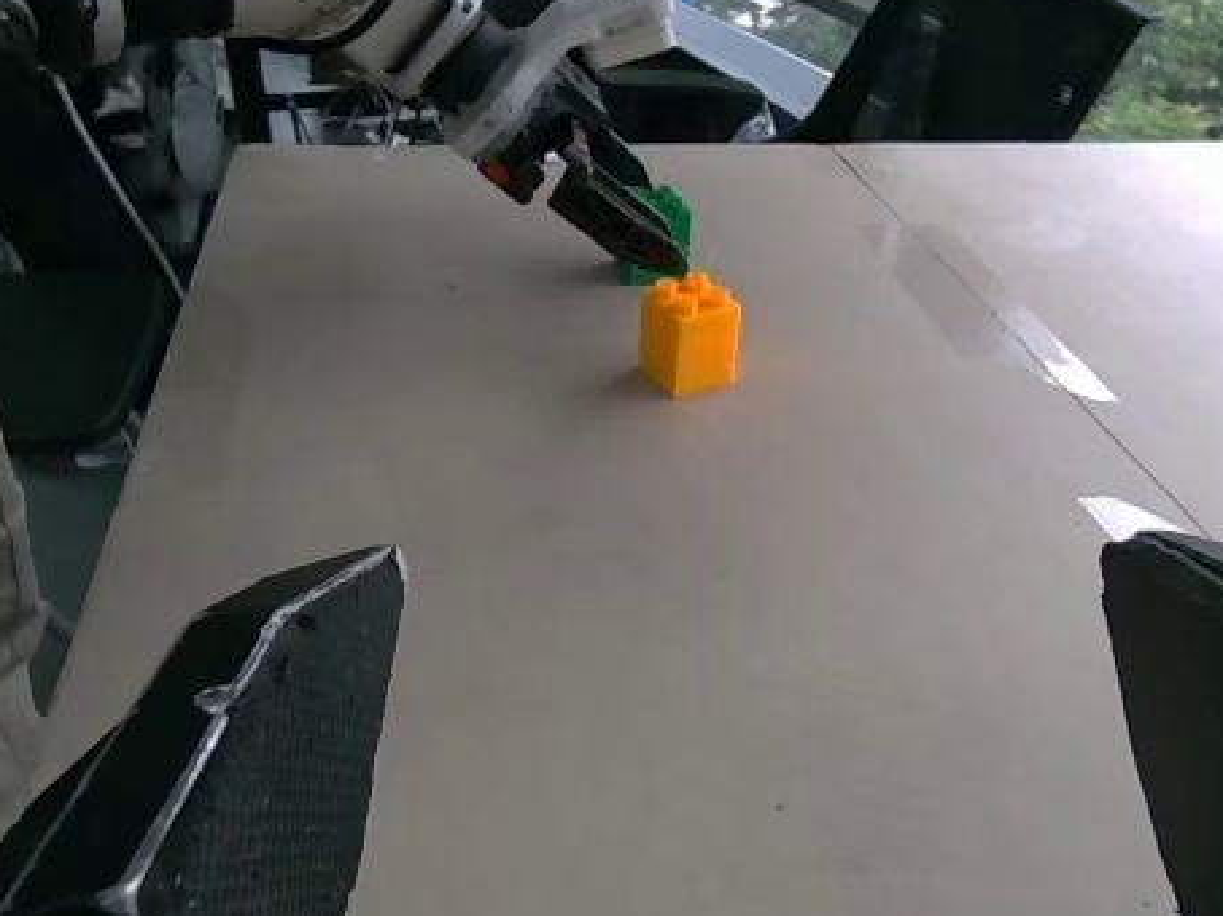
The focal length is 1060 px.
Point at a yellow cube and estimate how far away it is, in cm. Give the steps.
Pixel: (690, 316)
Endpoints: (690, 276), (690, 391)
Size in the image = 391 − 276 = 115 px
Real size ≈ 4.9 cm
Depth = focal length × real size ÷ size in the image = 1060 × 4.9 ÷ 115 = 45.2 cm
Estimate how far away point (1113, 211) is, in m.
0.684
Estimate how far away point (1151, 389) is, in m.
0.486
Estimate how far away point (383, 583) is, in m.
0.099
